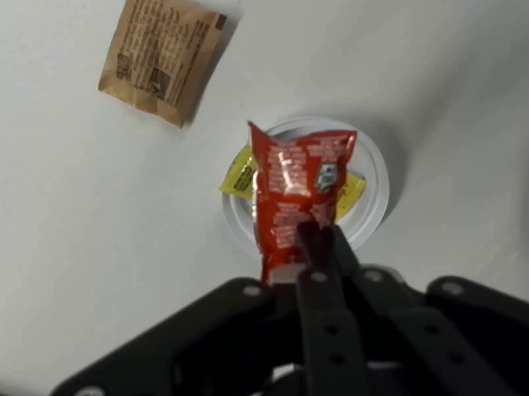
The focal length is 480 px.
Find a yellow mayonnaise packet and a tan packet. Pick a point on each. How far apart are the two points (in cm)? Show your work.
Yellow mayonnaise packet: at (235, 186), depth ≈ 26.4 cm
Tan packet: at (166, 37), depth ≈ 23.8 cm
Offset across the image ≈ 8.1 cm
Depth offset = 26.4 − 23.8 = 2.6 cm
Total distance = √(offset across the image² + depth offset²) = √(8.1² + 2.6²) = 8.5 cm
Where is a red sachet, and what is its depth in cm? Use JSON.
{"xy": [300, 176], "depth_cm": 15.0}
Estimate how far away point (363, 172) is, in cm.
27.6
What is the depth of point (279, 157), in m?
0.149
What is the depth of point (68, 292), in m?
0.315
